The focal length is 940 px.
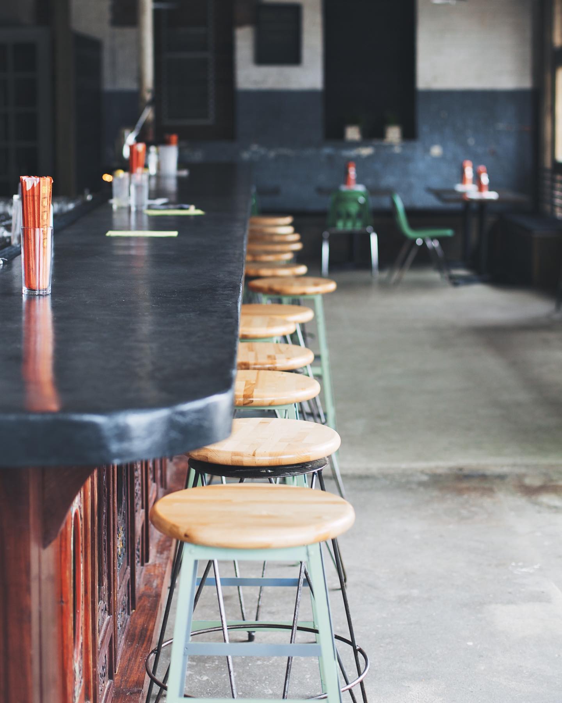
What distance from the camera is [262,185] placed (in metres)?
11.5

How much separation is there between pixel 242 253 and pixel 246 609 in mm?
1003

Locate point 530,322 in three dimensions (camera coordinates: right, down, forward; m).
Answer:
(1.90, -0.22, 7.14)

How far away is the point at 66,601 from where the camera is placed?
1466 millimetres

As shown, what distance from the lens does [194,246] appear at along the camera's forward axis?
2.70 m

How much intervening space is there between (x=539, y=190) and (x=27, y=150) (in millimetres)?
6017

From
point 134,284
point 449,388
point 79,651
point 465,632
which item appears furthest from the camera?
point 449,388

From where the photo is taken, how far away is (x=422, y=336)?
6.71 meters

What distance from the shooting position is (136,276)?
212cm

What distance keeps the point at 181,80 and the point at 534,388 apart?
7.41m

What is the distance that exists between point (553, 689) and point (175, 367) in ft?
4.83

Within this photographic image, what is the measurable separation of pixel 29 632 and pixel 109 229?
200 cm

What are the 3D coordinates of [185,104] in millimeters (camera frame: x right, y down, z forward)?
(-1145, -2978, 11312)

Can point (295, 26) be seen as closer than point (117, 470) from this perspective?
No

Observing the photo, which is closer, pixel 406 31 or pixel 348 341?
pixel 348 341

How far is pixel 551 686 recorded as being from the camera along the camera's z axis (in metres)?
2.24

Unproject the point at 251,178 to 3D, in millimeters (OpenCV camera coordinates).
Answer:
(-199, -1165, 6336)

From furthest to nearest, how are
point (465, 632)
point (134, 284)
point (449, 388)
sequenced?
point (449, 388)
point (465, 632)
point (134, 284)

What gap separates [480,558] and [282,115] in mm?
9042

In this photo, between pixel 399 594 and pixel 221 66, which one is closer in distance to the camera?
pixel 399 594

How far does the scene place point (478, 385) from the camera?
207 inches

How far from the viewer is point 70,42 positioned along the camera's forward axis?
29.6ft

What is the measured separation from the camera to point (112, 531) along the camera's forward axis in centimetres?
206
